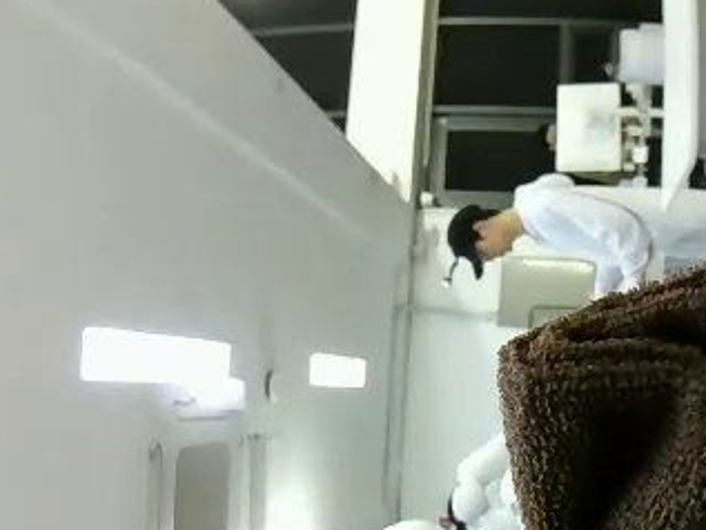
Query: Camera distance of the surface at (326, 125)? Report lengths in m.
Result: 4.67
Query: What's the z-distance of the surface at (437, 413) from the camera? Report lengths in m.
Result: 5.79
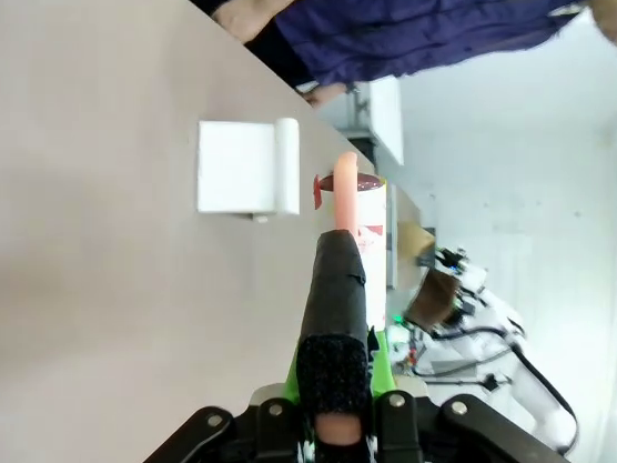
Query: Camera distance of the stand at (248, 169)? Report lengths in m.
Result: 0.45
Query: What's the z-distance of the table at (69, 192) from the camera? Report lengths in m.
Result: 0.28
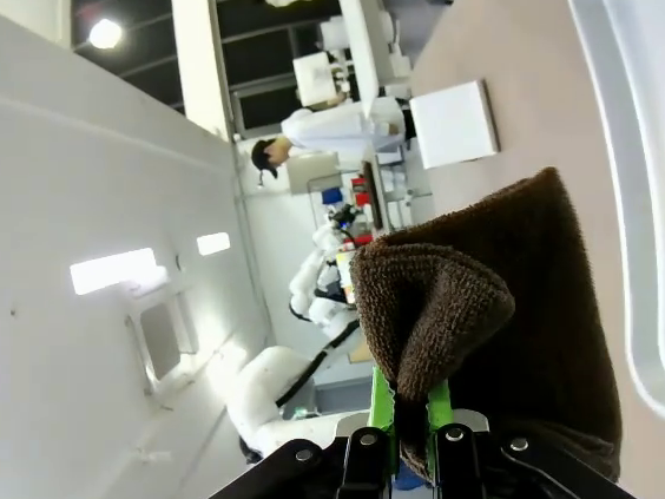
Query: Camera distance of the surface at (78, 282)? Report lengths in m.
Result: 2.18
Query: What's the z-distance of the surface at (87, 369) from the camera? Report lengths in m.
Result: 2.07
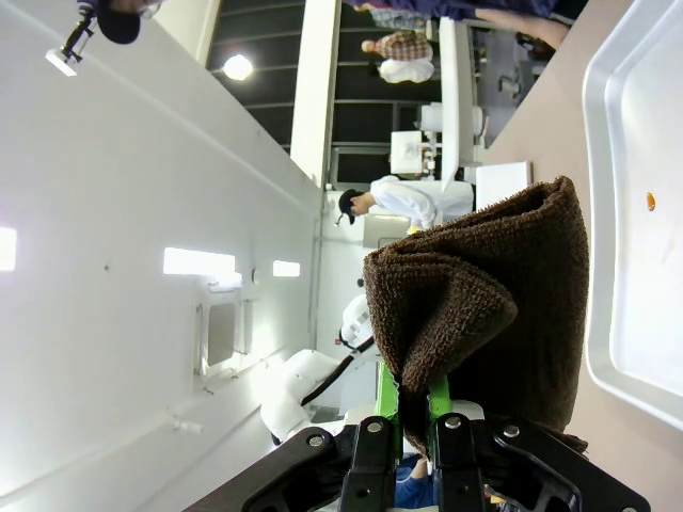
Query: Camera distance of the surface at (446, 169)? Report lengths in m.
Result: 2.02
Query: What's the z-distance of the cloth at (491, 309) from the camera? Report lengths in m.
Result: 0.11
